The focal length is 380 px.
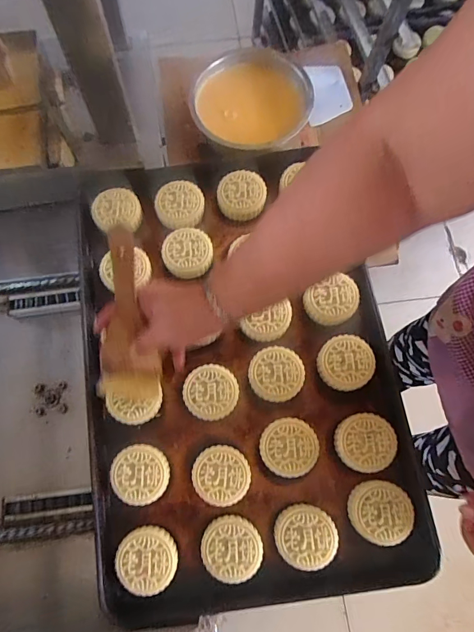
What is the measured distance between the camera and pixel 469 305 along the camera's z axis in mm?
583

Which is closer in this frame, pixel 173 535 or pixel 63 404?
pixel 173 535

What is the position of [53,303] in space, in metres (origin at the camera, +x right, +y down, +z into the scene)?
(-0.271, -0.017, 0.546)

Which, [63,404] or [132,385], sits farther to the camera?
[63,404]

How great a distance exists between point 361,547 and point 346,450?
114mm

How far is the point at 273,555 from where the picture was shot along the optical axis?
1.476 feet

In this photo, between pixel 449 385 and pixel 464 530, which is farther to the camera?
pixel 449 385

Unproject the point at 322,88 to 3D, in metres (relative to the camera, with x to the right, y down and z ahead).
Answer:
(0.179, -0.480, 0.891)

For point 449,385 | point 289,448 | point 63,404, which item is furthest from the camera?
point 449,385

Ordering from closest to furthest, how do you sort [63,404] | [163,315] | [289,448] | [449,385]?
1. [163,315]
2. [289,448]
3. [63,404]
4. [449,385]

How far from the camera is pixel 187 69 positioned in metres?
0.854

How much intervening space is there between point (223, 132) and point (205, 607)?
31.04 inches

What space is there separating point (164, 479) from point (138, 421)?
0.080 metres

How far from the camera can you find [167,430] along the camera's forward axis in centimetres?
49.2

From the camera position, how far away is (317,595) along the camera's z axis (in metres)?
0.416

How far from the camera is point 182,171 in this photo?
594mm

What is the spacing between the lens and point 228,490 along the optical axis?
0.446 metres

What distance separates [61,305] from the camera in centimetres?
54.8

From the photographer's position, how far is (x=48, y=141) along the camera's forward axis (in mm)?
606

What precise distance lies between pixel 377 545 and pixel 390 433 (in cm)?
13.3

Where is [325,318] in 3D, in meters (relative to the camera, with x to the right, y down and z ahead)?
(0.118, 0.006, 0.535)

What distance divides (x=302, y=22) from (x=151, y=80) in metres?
0.670

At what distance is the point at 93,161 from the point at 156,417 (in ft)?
1.531
